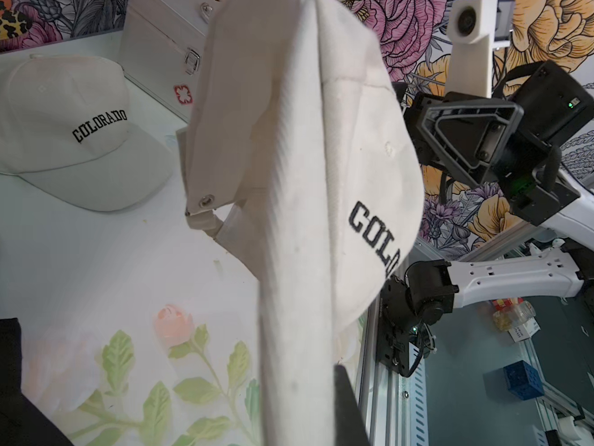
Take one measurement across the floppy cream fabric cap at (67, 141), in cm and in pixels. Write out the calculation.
Physical size: about 19.2 cm
Opposite edges: (49, 193), (97, 57)
Apparent size = sqrt((97 - 49)^2 + (193 - 57)^2) = 144 px
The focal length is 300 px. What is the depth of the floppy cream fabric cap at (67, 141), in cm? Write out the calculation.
Distance from the camera = focal length * physical size / apparent size = 300 * 19.2 / 144 = 40.0 cm
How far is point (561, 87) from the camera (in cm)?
28.2
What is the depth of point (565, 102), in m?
0.284
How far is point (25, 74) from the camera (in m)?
0.378
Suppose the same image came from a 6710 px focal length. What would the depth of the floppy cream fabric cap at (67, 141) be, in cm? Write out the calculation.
Distance from the camera = focal length * physical size / apparent size = 6710 * 19.2 / 144 = 894.7 cm
